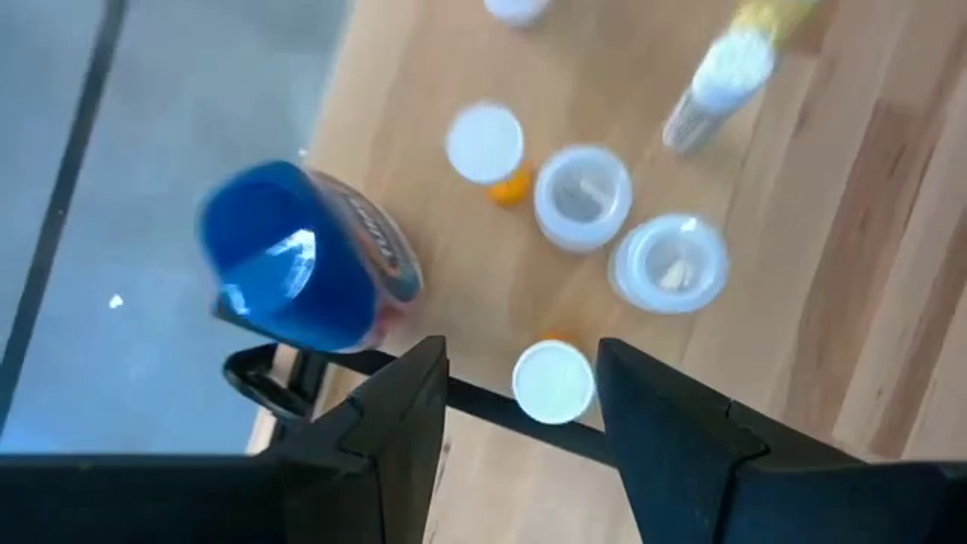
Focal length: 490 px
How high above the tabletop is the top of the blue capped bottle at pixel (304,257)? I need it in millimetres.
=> 240
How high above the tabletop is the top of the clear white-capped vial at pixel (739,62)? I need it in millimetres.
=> 221
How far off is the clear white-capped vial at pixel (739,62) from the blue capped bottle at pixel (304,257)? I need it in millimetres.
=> 136
